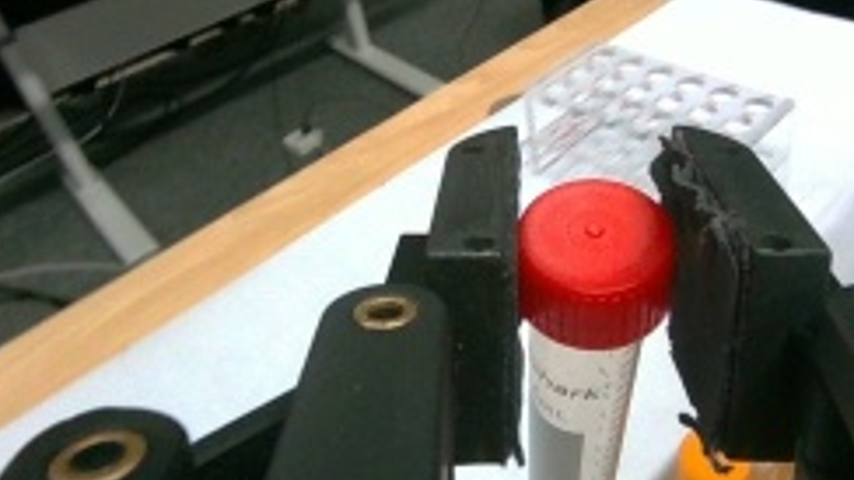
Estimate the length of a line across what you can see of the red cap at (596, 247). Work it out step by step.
Physical size: about 2.1 cm
Edges: (596, 180), (596, 348)
Size in the image = 348 - 180 = 168 px
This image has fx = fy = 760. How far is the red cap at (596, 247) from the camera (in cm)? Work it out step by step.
Distance = focal length * physical size / size in the image = 760 * 2.1 / 168 = 9.5 cm
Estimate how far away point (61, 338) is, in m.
0.499
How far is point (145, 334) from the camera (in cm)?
49.2
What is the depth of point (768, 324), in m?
0.075
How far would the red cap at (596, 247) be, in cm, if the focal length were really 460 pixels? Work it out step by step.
Distance = focal length * physical size / size in the image = 460 * 2.1 / 168 = 5.8 cm
